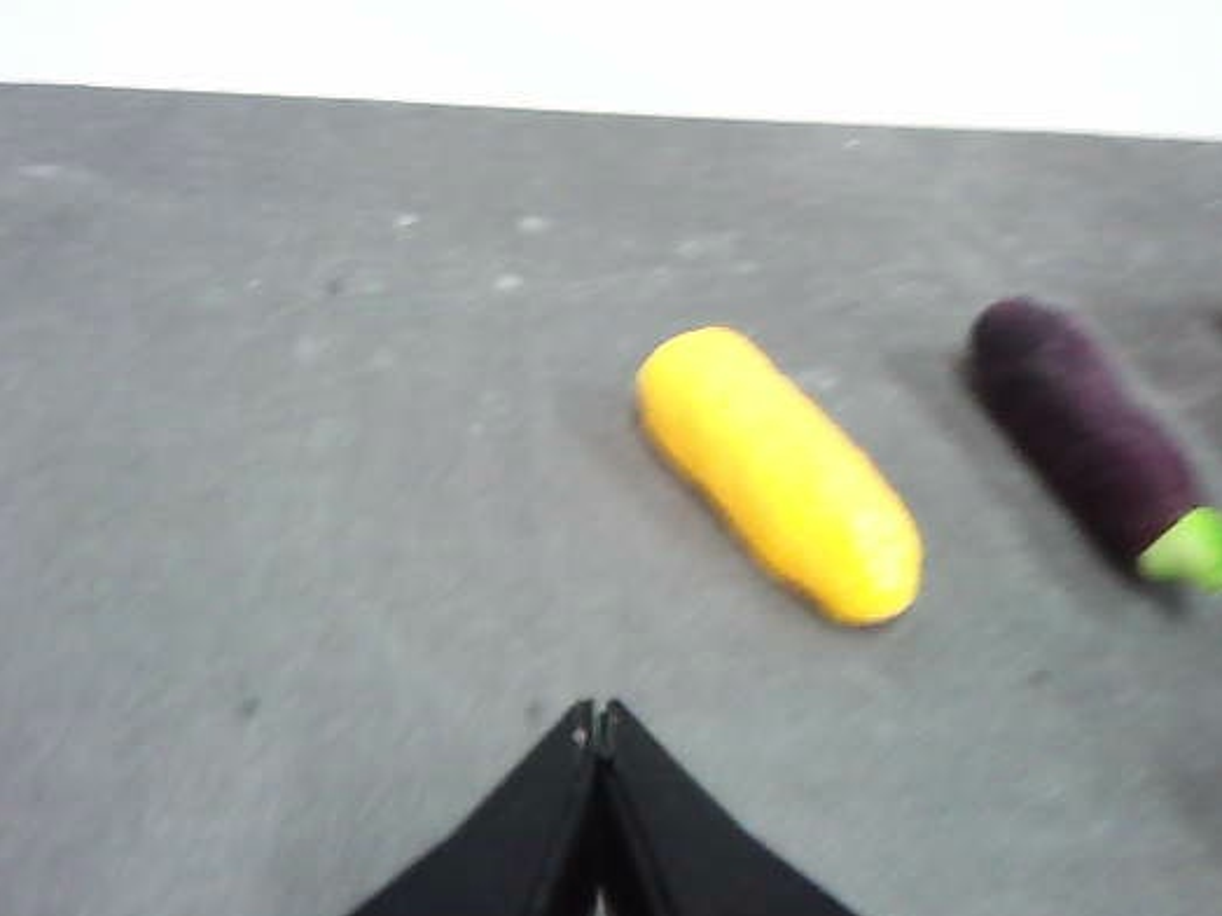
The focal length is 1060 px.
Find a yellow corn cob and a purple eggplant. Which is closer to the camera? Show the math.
Yellow corn cob: at (744, 433), depth ≈ 33.6 cm
Purple eggplant: at (1050, 386), depth ≈ 38.6 cm
Comparison: 33.6 < 38.6
Closer to the camera: yellow corn cob
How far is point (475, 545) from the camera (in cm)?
32.9
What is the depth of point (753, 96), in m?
0.70
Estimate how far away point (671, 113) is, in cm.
69.7
